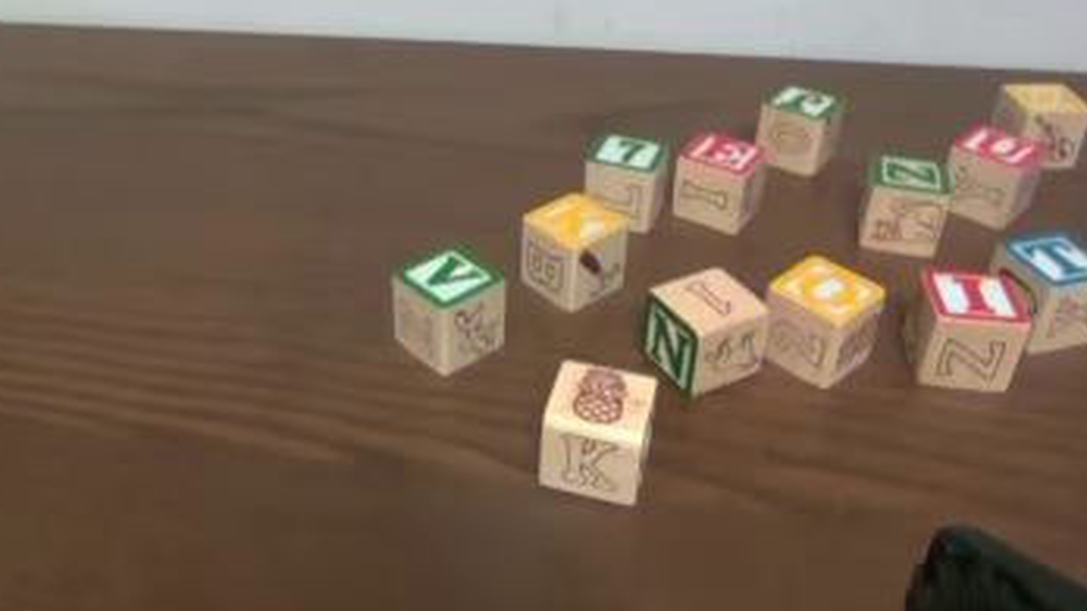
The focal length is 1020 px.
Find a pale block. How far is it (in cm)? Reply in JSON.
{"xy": [706, 318], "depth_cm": 34.1}
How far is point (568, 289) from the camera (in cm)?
38.9
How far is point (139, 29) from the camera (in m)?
0.66
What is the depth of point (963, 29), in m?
0.57
